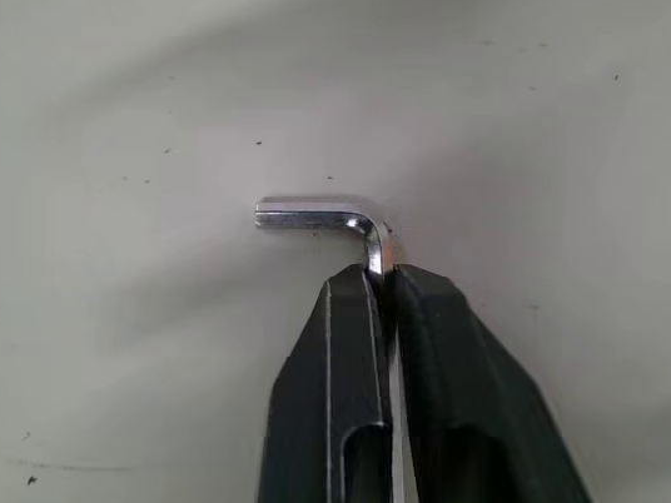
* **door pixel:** Not in view
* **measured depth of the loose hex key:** 10.3 centimetres
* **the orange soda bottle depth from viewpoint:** No orange soda bottle in this image
